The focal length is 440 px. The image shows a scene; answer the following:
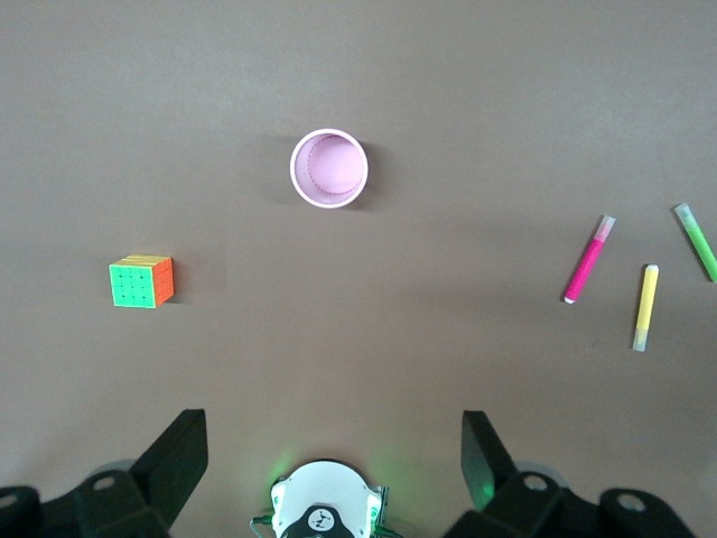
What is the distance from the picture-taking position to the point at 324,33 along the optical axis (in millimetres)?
552

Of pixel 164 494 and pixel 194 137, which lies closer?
pixel 164 494

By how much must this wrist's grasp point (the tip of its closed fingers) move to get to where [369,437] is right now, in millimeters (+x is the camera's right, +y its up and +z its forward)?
(22, -206, 547)

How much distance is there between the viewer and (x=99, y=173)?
0.611 m

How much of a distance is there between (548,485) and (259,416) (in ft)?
2.188

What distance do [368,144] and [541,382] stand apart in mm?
447

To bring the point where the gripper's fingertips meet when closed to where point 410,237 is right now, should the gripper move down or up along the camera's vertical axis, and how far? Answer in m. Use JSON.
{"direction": "up", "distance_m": 0.114}

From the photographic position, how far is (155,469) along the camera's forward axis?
115 mm

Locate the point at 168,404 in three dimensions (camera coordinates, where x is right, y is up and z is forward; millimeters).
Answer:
(-317, -214, 709)

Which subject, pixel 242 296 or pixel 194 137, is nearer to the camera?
pixel 194 137

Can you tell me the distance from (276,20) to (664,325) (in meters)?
0.694

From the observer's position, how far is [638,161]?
0.579 meters

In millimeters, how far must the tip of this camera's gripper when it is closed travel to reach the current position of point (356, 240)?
472

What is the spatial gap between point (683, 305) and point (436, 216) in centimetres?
38.9

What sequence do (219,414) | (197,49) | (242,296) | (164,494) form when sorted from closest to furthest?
(164,494) < (197,49) < (242,296) < (219,414)

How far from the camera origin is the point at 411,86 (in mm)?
565

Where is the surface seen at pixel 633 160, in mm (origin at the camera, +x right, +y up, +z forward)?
(365, 152, 579)

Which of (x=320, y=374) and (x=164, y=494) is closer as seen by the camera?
(x=164, y=494)

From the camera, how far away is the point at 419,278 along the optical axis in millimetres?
634

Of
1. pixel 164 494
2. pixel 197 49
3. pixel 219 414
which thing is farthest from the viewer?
pixel 219 414

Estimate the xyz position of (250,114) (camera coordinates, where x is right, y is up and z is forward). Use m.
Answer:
(-0.150, 0.214, 0.582)

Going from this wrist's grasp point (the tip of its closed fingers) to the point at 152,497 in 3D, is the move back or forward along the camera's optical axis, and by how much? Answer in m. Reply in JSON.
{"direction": "back", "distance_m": 0.049}

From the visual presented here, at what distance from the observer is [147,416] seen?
28.23 inches

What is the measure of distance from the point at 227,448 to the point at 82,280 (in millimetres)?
355

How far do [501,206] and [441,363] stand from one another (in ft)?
0.824

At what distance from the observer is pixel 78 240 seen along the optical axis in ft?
2.094

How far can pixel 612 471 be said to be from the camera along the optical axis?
2.328 ft
